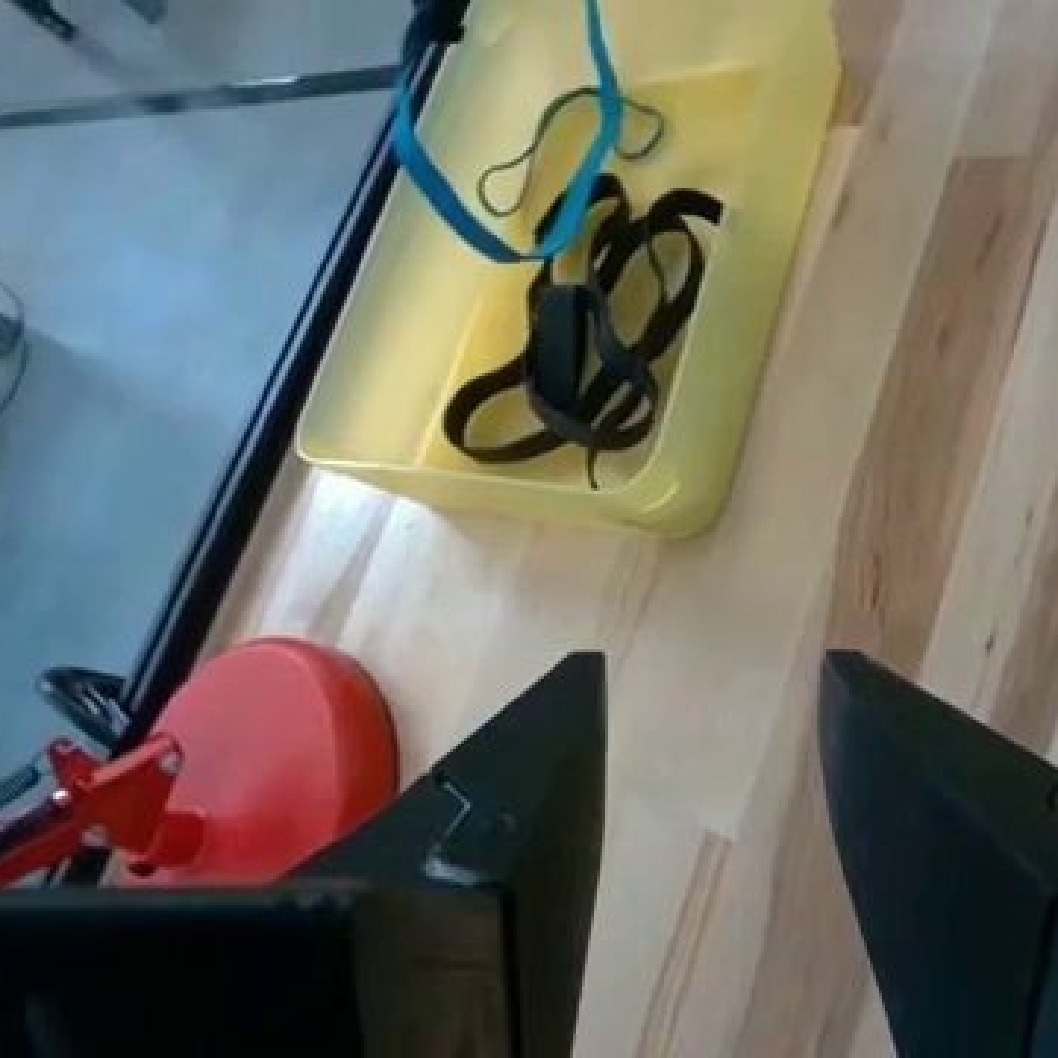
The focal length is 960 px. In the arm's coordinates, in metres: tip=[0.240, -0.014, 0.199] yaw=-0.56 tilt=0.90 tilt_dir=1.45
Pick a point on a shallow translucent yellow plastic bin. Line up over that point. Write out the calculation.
Shallow translucent yellow plastic bin: at (727, 60)
Going straight down, the gripper lands at: (1027, 872)
Gap right in the image ≈ -0.073 m
Gap up in the image ≈ 0.371 m
Image right, in the arm's axes = (cos(yaw), sin(yaw)) = (cos(-0.56), sin(-0.56)) = (0.847, -0.531)
Image up, in the arm's axes = (-sin(yaw), cos(yaw)) = (0.531, 0.847)
Move = gap right × image right + gap up × image up = -0.073 × (0.847, -0.531) + 0.371 × (0.531, 0.847) = (0.135, 0.353) m
Goal = tip + move = (0.240, -0.014) + (0.135, 0.353) = (0.375, 0.339) m
Length of the move = √(0.135² + 0.353²) = 0.378 m
Lined up before the move (within 0.02 m)? 0.378 ≥ 0.02, so no
